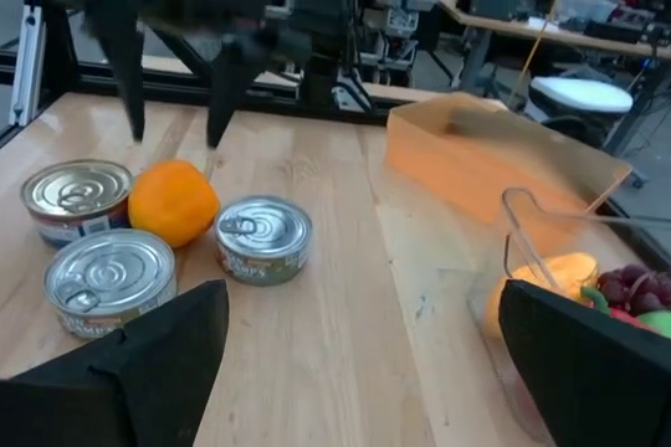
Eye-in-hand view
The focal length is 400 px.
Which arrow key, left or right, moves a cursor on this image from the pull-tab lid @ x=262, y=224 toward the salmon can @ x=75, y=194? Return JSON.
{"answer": "left"}
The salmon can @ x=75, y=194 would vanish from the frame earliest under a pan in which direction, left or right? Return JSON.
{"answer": "right"}
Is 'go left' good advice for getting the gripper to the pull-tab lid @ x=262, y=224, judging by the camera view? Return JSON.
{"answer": "yes"}
